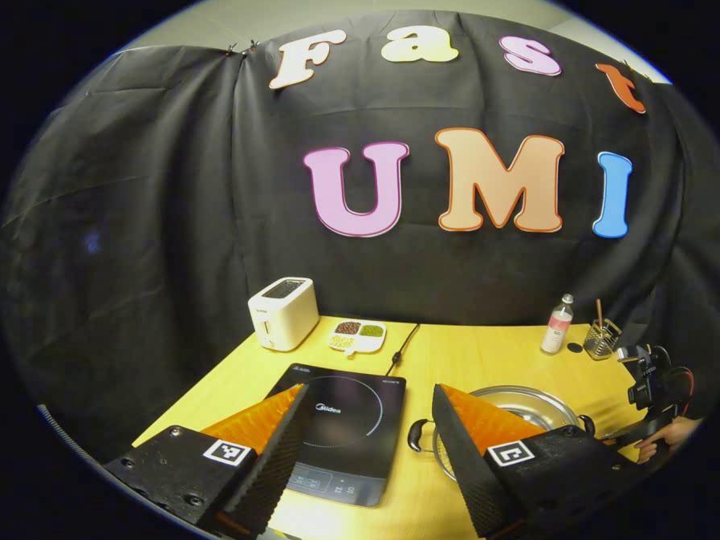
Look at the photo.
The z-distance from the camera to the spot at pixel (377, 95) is 551mm.
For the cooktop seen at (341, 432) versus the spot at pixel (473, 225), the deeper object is the spot at pixel (473, 225).
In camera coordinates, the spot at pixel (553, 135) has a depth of 433mm.
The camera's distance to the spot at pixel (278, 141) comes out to 688mm.
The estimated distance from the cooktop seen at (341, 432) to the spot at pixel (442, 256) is 537mm.
